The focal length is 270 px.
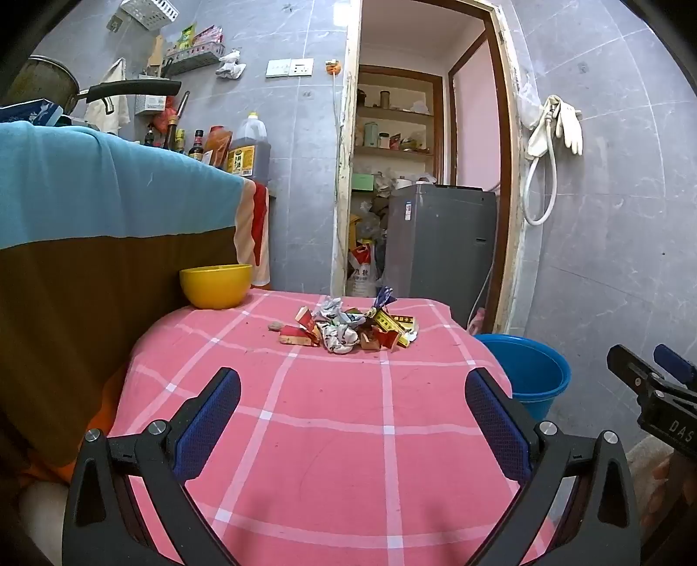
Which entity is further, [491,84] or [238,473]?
[491,84]

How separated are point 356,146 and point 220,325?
1994 mm

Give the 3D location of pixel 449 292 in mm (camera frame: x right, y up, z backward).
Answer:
(525, 1, -1336)

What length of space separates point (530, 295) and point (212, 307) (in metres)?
1.137

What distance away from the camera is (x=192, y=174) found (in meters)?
0.306

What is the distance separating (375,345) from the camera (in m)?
0.318

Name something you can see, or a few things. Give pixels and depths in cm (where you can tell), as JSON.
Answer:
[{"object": "yellow bowl", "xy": [217, 285], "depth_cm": 37.8}, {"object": "grey appliance", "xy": [440, 244], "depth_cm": 126.3}, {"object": "pink checked tablecloth", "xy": [330, 434], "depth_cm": 18.9}, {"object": "cloth-covered counter", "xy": [109, 205]}]

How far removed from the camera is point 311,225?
2.828 ft

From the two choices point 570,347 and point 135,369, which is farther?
point 570,347

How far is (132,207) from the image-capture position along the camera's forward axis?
0.214 metres

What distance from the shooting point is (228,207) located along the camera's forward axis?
487 millimetres

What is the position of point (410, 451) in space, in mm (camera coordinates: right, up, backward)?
(46, -121, -175)

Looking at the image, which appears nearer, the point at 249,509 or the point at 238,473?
the point at 249,509

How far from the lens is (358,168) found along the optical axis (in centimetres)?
200.1

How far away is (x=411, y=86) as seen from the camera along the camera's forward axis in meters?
1.798

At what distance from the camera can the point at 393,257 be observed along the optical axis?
1.576 meters

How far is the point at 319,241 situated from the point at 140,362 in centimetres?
72.1

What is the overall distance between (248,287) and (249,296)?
4.6cm
